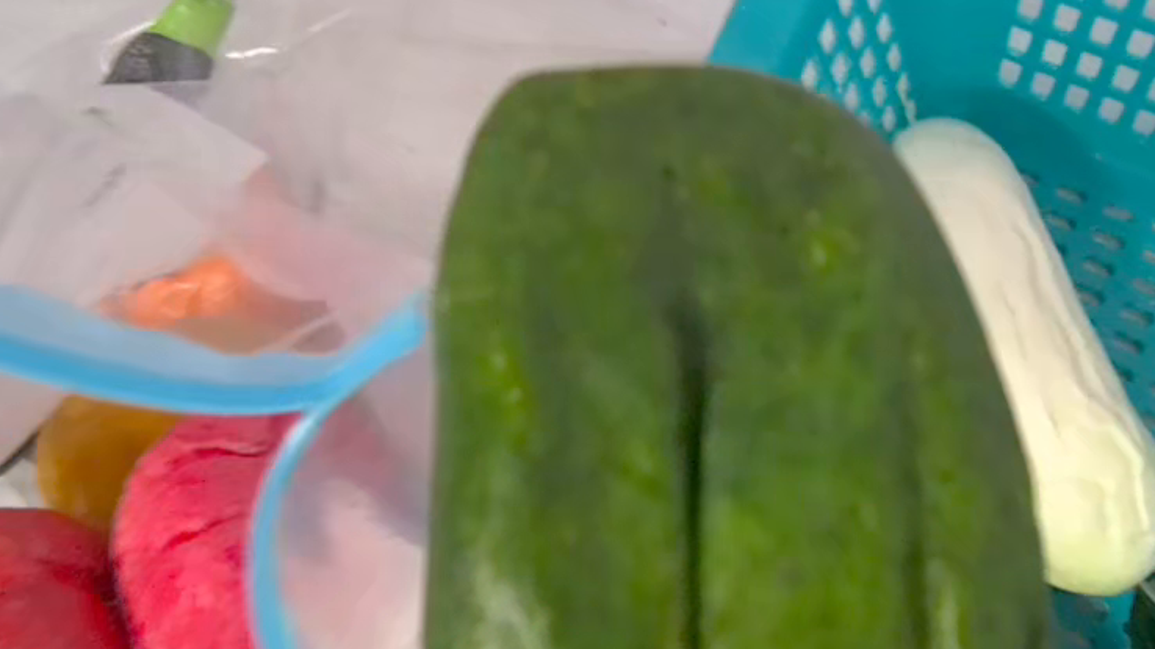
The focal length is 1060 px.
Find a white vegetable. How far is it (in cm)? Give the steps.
Location: (1090, 451)
Endpoints: (966, 124), (1130, 587)
Size in pixels = sqrt((1130 - 966)**2 + (587 - 124)**2) = 491 px
Physical size ~ 12.2 cm
Distance from the camera = focal length * physical size / size in pixels = 1060 * 12.2 / 491 = 26.3 cm
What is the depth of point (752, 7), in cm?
24.2
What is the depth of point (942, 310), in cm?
7.5
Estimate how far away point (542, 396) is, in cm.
6.8
